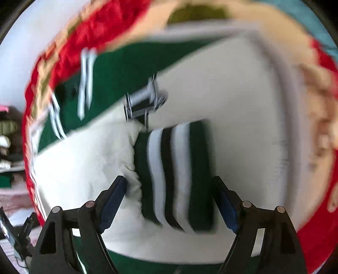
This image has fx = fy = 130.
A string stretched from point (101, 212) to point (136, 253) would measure 94 millimetres.
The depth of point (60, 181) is 153 millimetres.
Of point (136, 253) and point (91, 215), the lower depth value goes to point (91, 215).
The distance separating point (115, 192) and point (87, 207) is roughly 26 millimetres.
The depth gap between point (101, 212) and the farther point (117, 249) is 51 millimetres.
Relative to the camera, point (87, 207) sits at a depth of 66 millimetres.
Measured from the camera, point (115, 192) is 87 millimetres away.
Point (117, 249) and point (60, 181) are 141 millimetres apart.
